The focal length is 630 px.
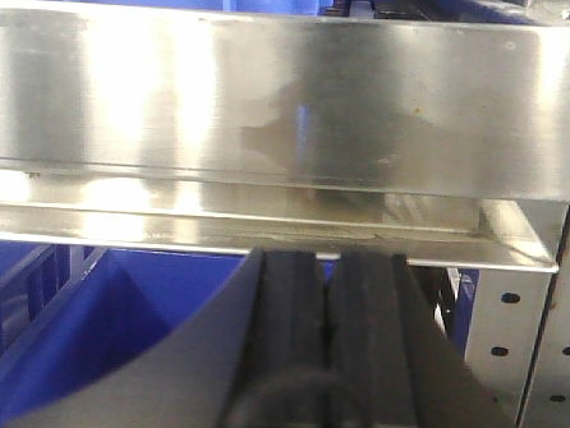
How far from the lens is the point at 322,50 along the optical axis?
232 millimetres

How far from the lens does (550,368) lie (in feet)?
1.544

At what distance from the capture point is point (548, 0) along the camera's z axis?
334 millimetres

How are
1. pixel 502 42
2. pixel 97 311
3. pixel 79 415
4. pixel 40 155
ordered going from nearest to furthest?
pixel 79 415, pixel 502 42, pixel 40 155, pixel 97 311

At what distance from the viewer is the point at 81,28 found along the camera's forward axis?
234mm

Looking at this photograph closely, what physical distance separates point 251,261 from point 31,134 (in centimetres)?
18.2

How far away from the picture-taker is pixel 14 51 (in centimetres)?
24.2

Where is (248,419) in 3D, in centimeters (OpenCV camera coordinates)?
(-0.4, 2.3, 7.3)

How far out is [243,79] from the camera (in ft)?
0.784

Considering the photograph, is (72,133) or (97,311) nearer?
(72,133)

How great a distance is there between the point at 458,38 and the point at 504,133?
0.042 meters

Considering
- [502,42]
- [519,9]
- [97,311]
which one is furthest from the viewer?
[97,311]

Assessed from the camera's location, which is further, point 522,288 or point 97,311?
point 97,311

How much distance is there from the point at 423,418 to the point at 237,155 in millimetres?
191

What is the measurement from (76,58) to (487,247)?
0.621ft

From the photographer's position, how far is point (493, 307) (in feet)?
1.463

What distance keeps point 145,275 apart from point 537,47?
2.523 ft

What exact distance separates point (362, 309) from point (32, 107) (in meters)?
0.203

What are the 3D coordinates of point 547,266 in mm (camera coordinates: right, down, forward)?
(119, 24, 287)

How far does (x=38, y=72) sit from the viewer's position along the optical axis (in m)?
0.246

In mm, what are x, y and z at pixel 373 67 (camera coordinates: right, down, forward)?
(34, -56, 235)

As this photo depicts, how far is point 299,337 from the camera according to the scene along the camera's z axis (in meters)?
0.089

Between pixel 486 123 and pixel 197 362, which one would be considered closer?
pixel 197 362
